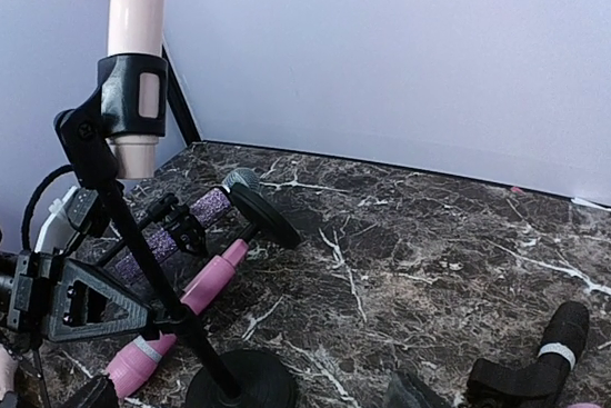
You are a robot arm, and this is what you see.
Left/right offset of the purple glitter microphone at pixel (213,205) with respect to the end effector in millimetres? No need to be exact.
left by 56
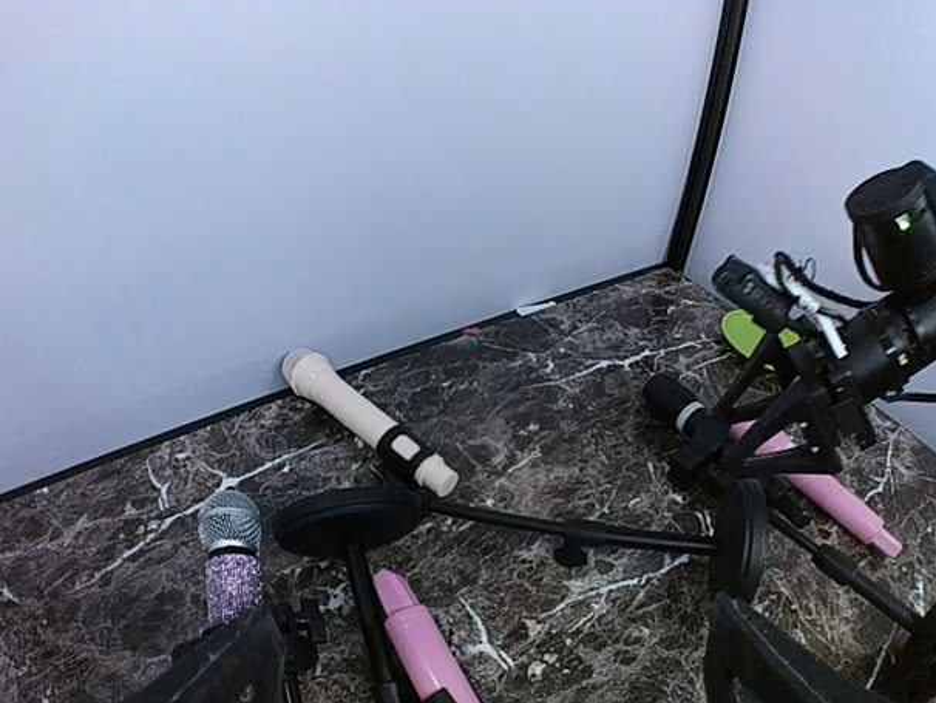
Left/right offset of the purple glitter microphone at pixel (227,516) with respect to the end effector in millimetres? No need to be exact.
left by 182
